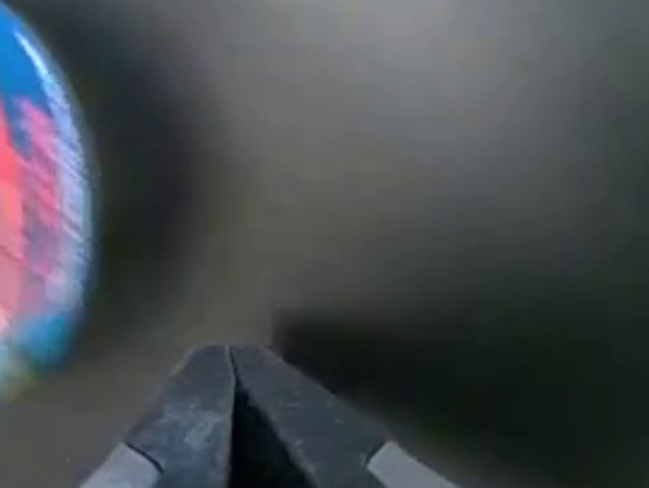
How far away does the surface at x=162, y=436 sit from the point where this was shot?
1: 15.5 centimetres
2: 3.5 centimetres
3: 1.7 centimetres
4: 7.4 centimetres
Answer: 4: 7.4 centimetres
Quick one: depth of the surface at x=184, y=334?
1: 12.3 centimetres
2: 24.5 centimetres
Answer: 1: 12.3 centimetres
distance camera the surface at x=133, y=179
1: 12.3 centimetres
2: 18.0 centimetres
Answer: 1: 12.3 centimetres
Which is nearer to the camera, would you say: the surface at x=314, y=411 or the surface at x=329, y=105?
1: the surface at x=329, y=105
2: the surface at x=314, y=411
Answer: 2: the surface at x=314, y=411
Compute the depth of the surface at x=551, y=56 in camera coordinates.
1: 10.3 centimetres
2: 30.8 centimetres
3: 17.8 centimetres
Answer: 1: 10.3 centimetres
